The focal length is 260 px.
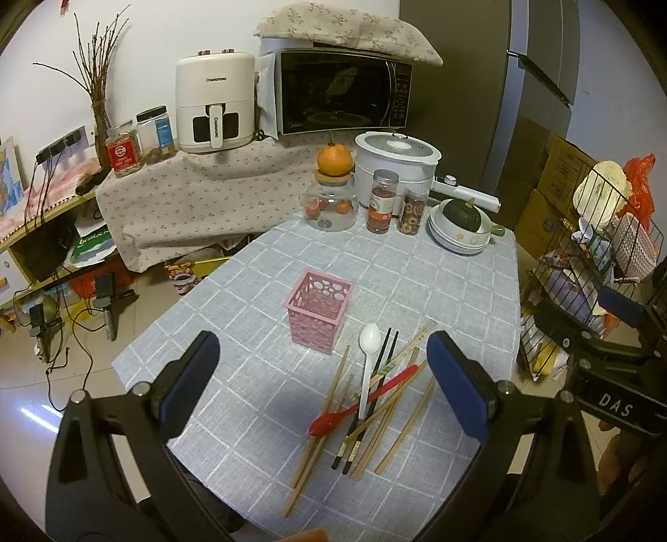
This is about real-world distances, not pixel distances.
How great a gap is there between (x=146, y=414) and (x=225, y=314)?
15.38 inches

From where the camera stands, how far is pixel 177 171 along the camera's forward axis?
0.595m

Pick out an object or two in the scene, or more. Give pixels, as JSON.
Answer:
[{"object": "pink perforated plastic holder", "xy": [319, 311]}]

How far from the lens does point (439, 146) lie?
85.3 cm

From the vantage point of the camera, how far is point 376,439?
280 millimetres

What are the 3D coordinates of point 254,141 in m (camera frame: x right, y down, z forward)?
(-0.205, -0.371, 0.700)

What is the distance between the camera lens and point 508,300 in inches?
18.01

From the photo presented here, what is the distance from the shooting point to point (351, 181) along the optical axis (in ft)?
1.890

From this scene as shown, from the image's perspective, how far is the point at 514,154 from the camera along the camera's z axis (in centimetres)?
63.3

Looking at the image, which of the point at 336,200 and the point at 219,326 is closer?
the point at 219,326

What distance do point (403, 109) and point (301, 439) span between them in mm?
918

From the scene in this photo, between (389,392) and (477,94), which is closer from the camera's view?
(389,392)

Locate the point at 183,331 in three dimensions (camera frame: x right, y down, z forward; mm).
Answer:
(-244, 120, 391)

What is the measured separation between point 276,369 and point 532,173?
122.0 centimetres

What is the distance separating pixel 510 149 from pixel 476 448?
0.825 metres

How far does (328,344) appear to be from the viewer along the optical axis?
1.175ft

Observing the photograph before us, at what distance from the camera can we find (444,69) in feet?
2.176

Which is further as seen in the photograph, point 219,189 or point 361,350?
point 219,189
